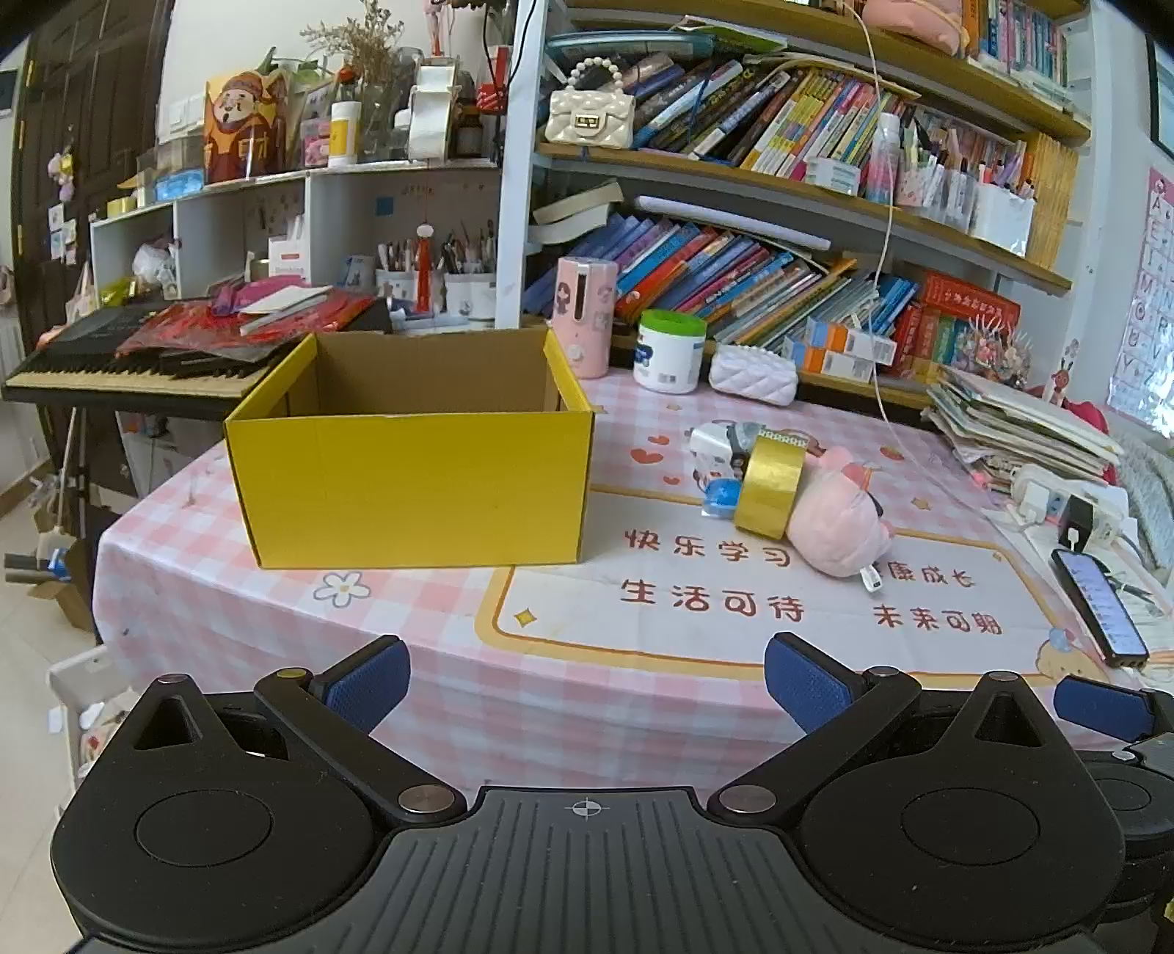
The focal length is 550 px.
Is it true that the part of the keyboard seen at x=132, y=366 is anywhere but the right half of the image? yes
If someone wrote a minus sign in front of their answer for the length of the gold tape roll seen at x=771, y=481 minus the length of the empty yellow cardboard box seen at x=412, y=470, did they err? no
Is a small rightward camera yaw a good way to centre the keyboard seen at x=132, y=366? no
